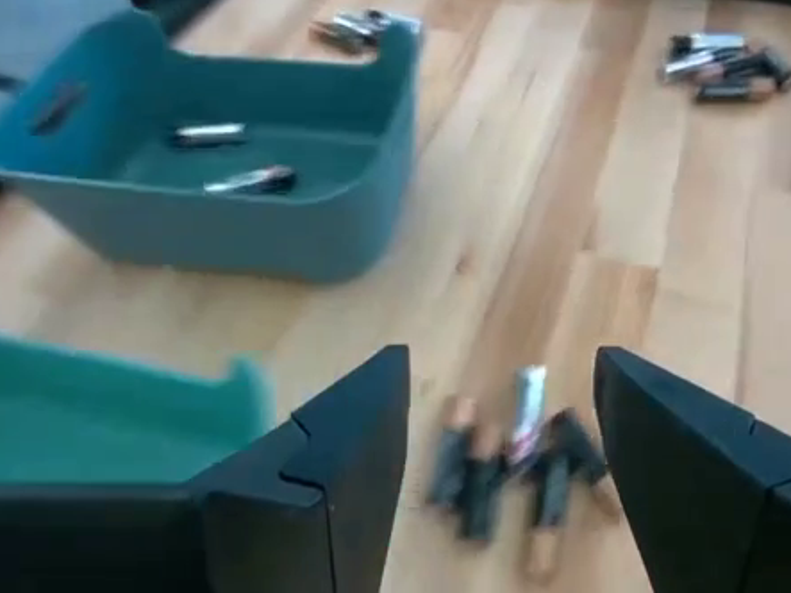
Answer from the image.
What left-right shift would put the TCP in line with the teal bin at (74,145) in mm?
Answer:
left by 230 millimeters
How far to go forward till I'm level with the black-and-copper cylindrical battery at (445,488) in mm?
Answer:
96 millimeters
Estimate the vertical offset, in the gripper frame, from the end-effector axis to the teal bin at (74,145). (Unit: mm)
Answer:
up by 14 millimeters
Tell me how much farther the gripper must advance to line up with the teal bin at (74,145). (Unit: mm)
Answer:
239 millimeters
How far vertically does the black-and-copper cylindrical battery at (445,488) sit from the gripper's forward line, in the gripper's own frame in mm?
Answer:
down by 106 millimeters
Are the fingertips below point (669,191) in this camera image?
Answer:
yes
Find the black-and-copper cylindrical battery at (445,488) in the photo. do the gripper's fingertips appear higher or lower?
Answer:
higher
